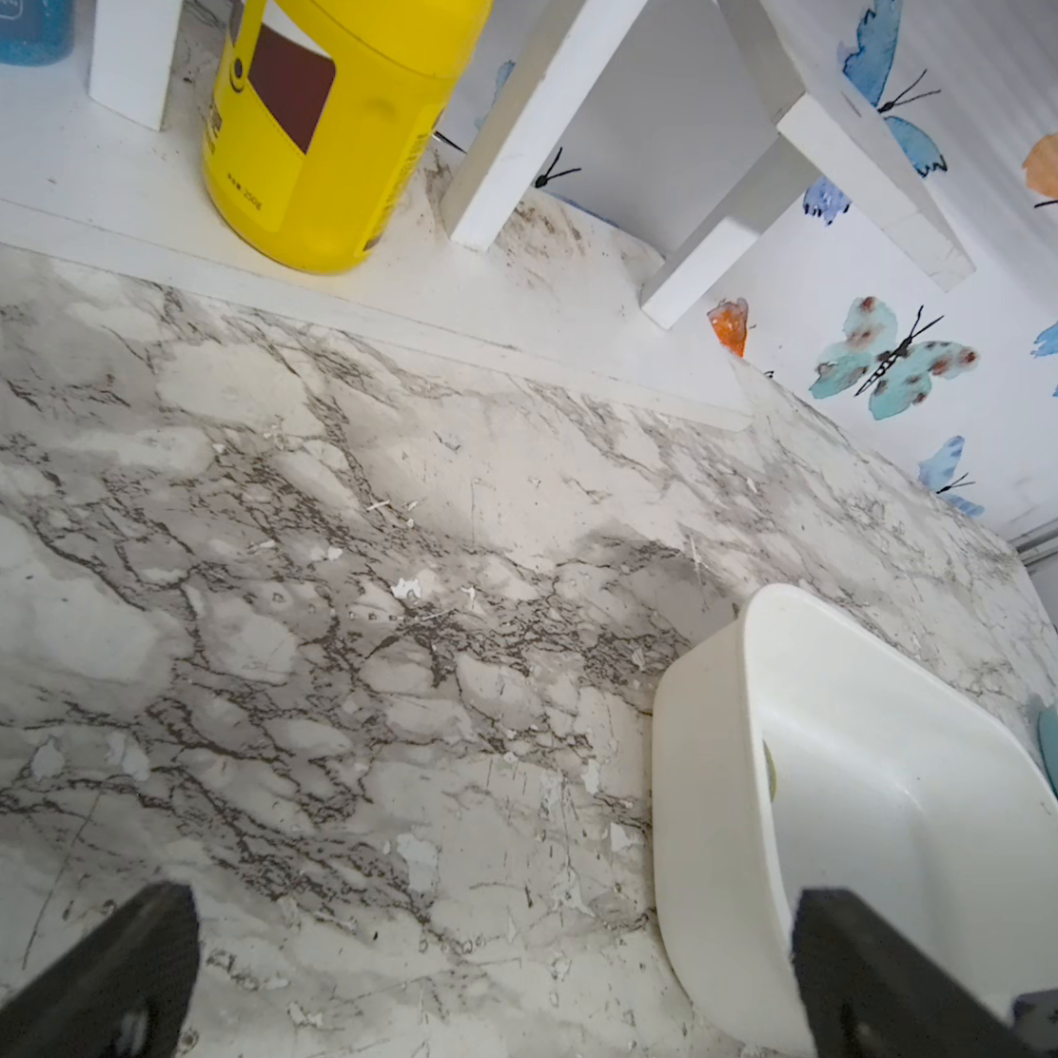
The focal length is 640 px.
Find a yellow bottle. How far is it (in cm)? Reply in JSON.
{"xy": [348, 49], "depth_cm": 19.3}
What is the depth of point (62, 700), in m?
0.167
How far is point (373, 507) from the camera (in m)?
0.250
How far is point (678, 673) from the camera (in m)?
0.272
